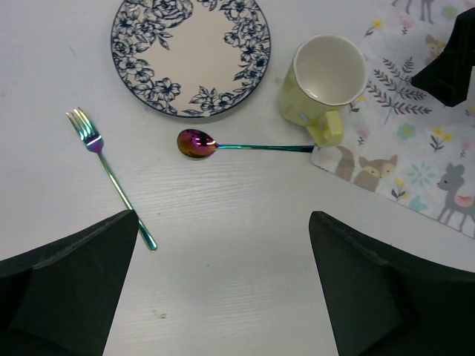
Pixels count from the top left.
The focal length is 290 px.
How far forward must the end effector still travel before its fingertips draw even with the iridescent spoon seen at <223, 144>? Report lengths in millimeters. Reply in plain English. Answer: Measured along the approach axis, the fingertips are short of the iridescent spoon seen at <223, 144> by 215 mm.
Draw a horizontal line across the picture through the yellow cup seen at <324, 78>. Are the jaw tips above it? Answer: No.
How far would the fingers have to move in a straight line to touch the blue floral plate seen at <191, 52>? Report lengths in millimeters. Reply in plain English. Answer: The blue floral plate seen at <191, 52> sits 341 mm from the gripper's fingertips.
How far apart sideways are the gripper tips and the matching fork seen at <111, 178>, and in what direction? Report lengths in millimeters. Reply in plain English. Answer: I need to move sideways to line up with the matching fork seen at <111, 178>, and the move is 158 mm left.
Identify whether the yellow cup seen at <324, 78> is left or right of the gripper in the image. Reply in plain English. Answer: To grasp the yellow cup seen at <324, 78>, the jaws have to slide right.
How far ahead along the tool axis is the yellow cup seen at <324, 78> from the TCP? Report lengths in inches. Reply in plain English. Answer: Along the gripper's pointing direction, the yellow cup seen at <324, 78> lies ahead of the fingertips by 8.9 in.
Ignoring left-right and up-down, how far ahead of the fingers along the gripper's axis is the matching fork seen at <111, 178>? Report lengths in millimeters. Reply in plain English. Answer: Along the gripper's pointing direction, the matching fork seen at <111, 178> lies ahead of the fingertips by 166 mm.
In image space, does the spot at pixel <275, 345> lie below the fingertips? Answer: Yes.
